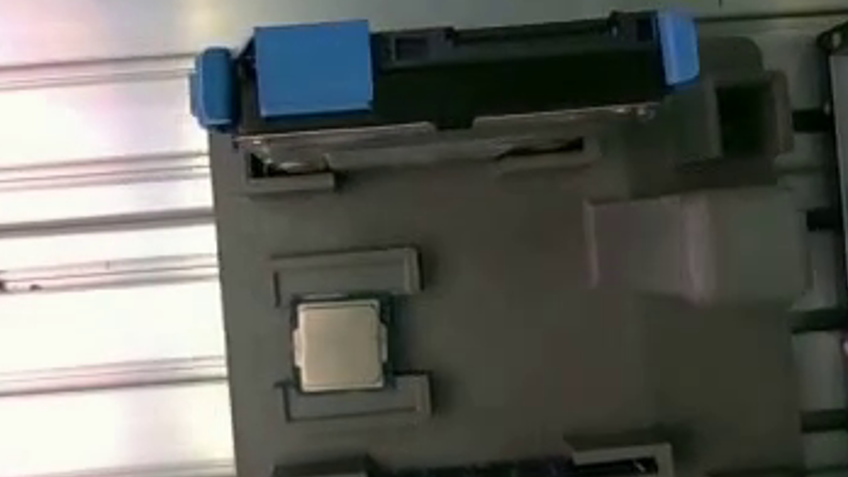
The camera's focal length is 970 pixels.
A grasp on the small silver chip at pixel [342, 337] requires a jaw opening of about 0.033 m.
